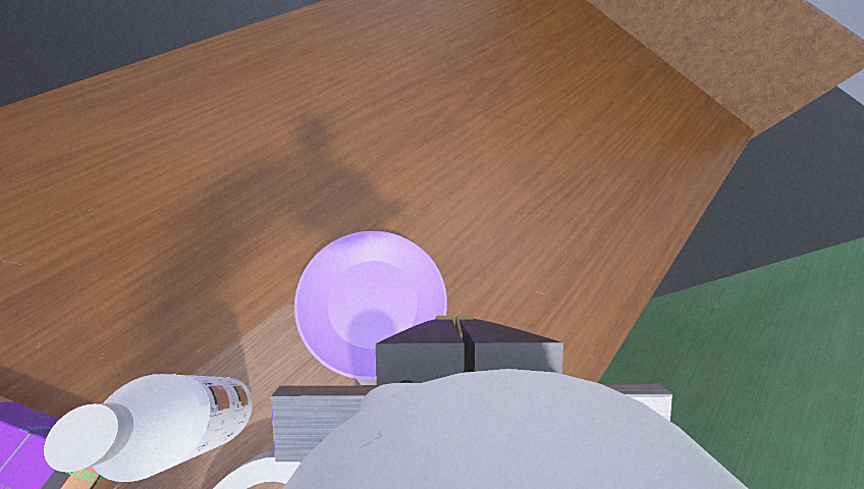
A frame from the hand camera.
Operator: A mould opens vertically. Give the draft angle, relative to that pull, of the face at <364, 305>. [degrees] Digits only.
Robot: 90
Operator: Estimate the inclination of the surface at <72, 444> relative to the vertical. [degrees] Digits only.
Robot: 90
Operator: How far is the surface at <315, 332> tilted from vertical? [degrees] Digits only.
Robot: 57
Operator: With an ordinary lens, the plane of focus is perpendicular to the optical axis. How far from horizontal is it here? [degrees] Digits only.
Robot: 26
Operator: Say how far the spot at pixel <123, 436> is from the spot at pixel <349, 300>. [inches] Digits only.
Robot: 9
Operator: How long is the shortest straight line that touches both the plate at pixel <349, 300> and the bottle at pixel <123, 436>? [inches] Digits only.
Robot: 3
